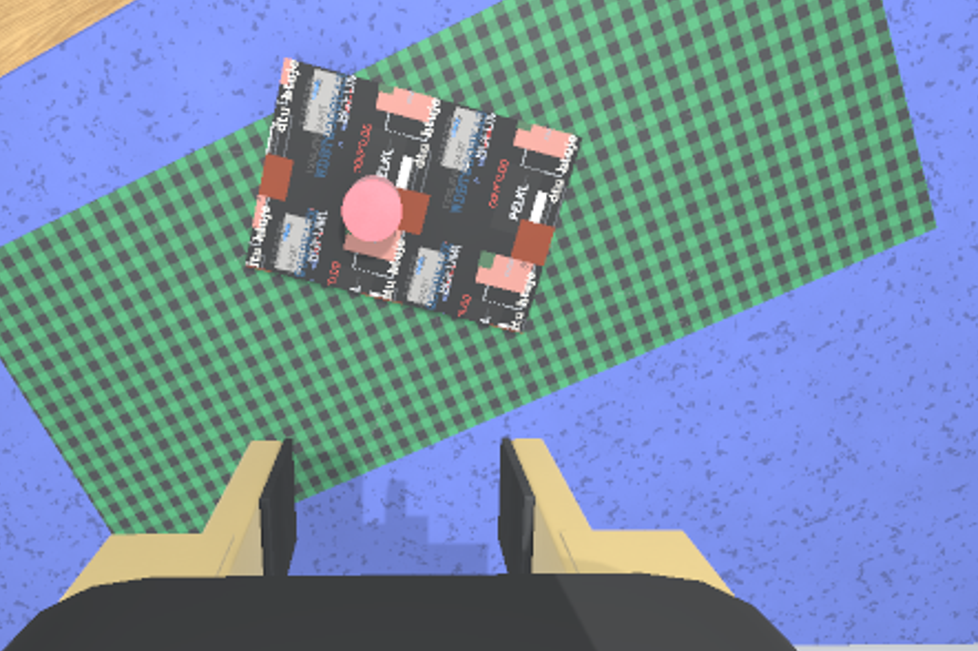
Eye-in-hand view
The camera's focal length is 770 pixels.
| fingertip approach distance the cylinder @ (372,209) | 29 cm |
| closer object to fingertips the book @ (443,178) vs point (23,171) | the book @ (443,178) |
| point (304,324) left/right from fingers | left: 6 cm |
| required lateral move for the cylinder @ (372,209) | left |
